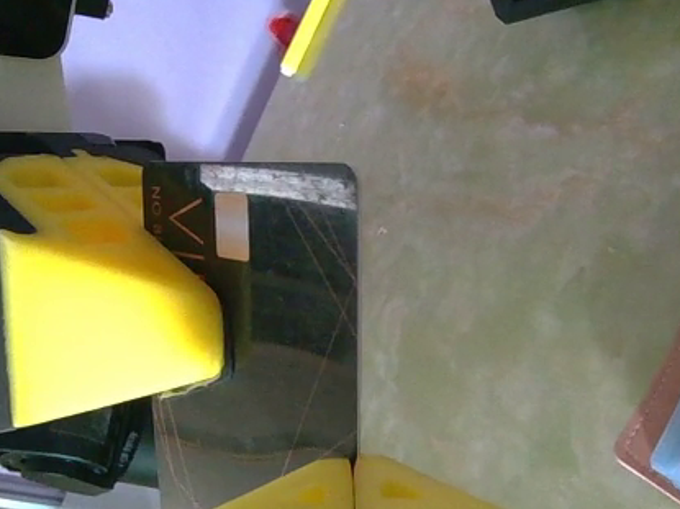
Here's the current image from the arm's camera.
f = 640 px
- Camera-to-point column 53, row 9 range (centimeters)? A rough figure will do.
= 15
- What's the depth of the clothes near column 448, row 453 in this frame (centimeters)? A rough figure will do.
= Clothes not visible.
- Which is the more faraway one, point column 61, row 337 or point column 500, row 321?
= point column 500, row 321
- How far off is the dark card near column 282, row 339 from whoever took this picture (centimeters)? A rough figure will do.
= 10
